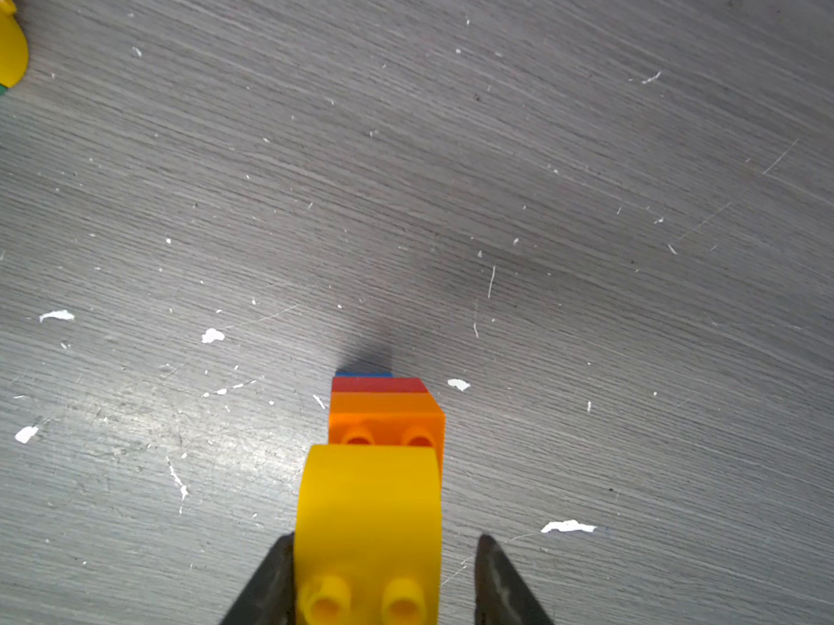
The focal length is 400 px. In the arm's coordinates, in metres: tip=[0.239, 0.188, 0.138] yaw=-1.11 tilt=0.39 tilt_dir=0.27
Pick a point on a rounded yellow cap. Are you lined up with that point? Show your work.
Rounded yellow cap: at (368, 509)
Where the gripper would land: (396, 554)
Error right in the picture ≈ -0.007 m
Error up in the picture ≈ 0.018 m
Picture right, in the arm's axes = (cos(yaw), sin(yaw)) = (cos(-1.11), sin(-1.11)) = (0.445, -0.896)
Picture up, in the arm's axes = (-sin(yaw), cos(yaw)) = (0.896, 0.445)
Move = error right × picture right + error up × picture up = -0.007 × (0.445, -0.896) + 0.018 × (0.896, 0.445) = (0.013, 0.014) m
New position = tip + move = (0.239, 0.188) + (0.013, 0.014) = (0.252, 0.202) m
Distance to move = √(0.013² + 0.014²) = 0.019 m
Lined up (within 0.02 m)? 0.019 < 0.02, so yes
